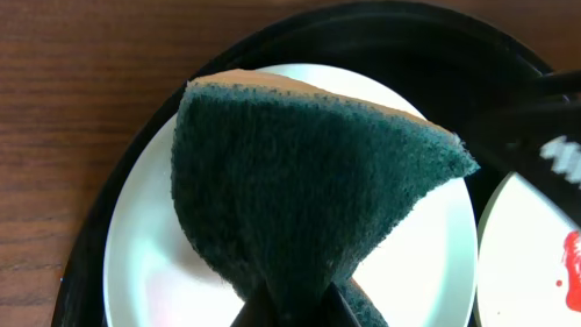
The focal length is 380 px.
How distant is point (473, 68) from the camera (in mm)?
236

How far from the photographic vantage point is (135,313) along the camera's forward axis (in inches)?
6.09

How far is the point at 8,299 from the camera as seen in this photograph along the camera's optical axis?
0.521ft

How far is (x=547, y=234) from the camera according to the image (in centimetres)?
23.4

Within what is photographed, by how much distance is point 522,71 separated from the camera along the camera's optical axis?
23.8 cm

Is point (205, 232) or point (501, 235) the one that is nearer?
point (205, 232)

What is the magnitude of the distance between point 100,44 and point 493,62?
225 mm

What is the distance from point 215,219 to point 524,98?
0.547ft

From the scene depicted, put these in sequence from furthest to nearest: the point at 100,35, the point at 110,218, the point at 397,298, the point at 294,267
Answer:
the point at 397,298
the point at 100,35
the point at 110,218
the point at 294,267

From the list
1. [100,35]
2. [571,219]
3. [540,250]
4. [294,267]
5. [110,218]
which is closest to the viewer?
[294,267]

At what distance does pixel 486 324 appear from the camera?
21.4cm

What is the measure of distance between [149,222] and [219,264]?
82mm

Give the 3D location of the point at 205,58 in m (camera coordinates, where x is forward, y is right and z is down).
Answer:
(0.195, -0.044, -0.054)

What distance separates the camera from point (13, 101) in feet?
0.546

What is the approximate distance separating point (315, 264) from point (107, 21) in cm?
16.5

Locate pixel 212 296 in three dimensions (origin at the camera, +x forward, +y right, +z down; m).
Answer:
(0.176, -0.037, 0.062)

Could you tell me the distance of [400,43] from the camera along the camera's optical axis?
221mm

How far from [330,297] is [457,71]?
0.201 metres

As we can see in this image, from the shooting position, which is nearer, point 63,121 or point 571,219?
point 571,219

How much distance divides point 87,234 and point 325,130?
122mm

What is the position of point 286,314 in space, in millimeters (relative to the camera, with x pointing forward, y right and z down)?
(78, -1, 31)

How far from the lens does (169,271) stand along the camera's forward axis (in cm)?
16.9

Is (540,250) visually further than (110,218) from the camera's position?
Yes
